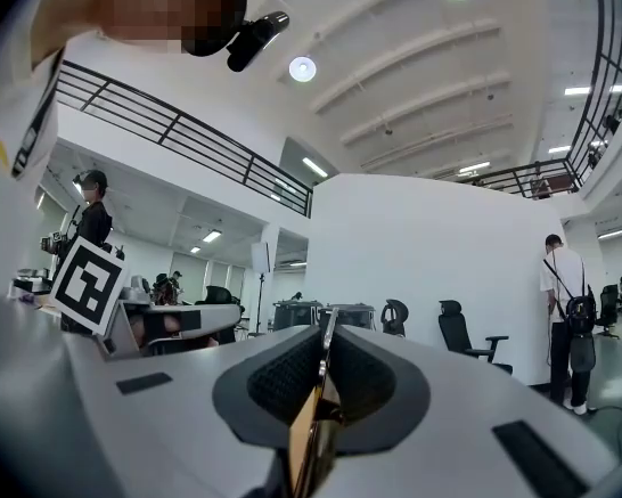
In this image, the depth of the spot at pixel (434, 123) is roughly 386 cm.
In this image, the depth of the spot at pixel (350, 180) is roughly 326 cm.
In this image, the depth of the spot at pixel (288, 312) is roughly 235 cm.
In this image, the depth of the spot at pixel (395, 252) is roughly 228 cm.
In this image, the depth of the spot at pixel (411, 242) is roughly 215 cm.
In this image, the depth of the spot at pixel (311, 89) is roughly 369 cm.
